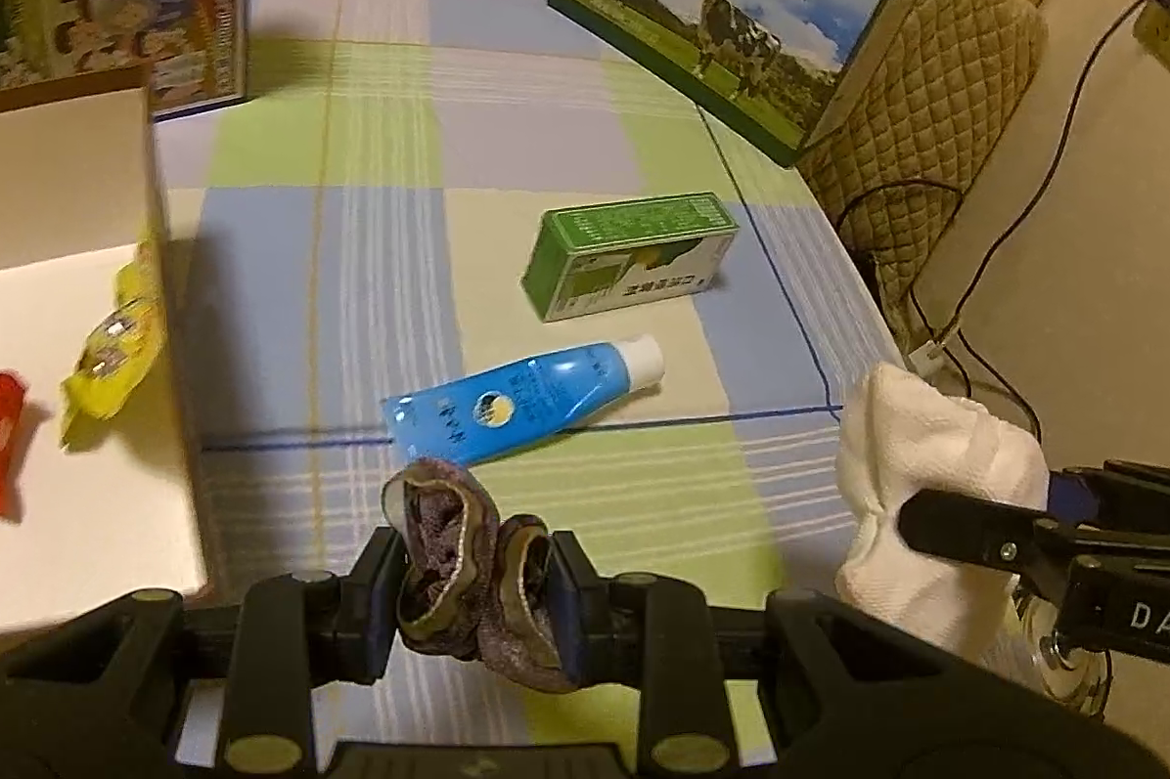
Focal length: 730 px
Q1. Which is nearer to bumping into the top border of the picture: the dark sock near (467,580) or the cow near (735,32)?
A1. the cow

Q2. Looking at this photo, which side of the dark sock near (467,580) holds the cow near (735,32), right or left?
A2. right

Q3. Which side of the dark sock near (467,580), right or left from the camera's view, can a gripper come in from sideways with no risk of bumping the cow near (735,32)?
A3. left

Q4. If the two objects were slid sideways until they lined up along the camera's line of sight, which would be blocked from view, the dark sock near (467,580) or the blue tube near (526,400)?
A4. the blue tube

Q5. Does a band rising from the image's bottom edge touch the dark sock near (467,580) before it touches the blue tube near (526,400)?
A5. yes

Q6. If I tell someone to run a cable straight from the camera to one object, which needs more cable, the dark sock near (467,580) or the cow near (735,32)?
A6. the cow

